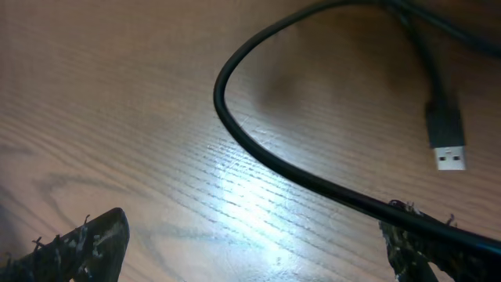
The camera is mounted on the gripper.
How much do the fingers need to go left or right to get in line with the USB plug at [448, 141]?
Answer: right: 11.3 centimeters
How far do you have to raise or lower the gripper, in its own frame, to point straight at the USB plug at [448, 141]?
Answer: up: 1.1 centimeters
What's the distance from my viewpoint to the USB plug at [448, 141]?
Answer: 14.2 centimeters
